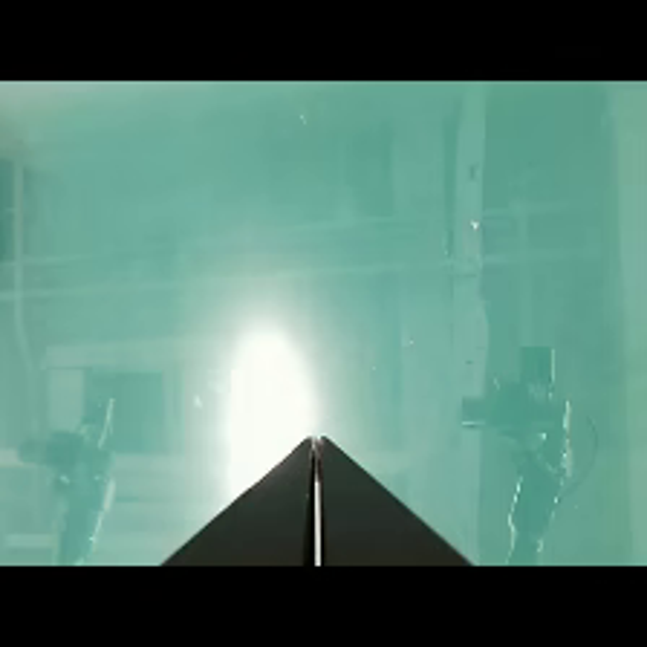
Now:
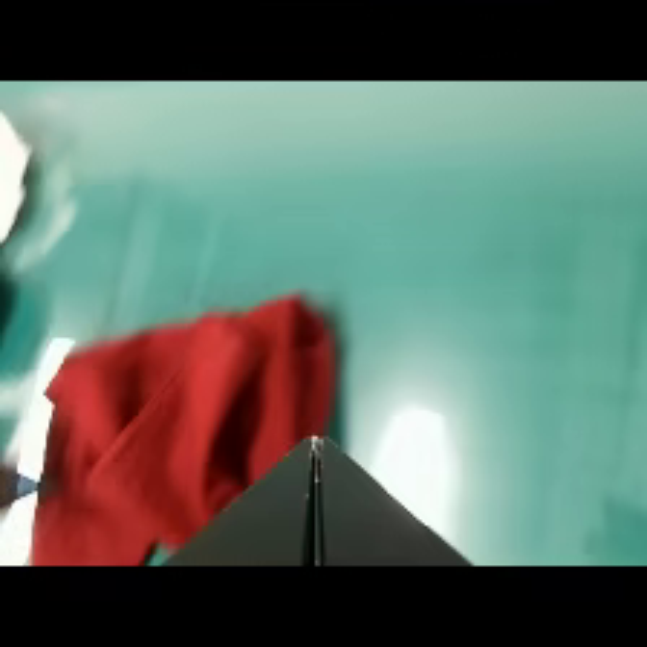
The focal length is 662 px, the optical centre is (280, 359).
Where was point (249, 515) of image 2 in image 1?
on the gripper
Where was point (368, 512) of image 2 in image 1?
on the gripper
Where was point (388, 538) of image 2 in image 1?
on the gripper
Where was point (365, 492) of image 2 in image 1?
on the gripper
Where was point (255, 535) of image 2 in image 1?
on the gripper
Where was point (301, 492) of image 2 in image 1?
on the gripper
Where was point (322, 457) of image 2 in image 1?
on the gripper
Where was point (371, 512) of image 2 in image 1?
on the gripper
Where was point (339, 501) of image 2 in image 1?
on the gripper
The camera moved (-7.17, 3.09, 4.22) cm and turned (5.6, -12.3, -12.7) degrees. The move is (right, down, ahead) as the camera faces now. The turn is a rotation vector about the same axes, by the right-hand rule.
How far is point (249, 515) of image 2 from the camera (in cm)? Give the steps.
In image 1: it moves with the camera, so can't triangulate
Depth ≈ 12.1 cm
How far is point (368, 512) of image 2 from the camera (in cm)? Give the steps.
In image 1: it moves with the camera, so can't triangulate
Depth ≈ 12.4 cm
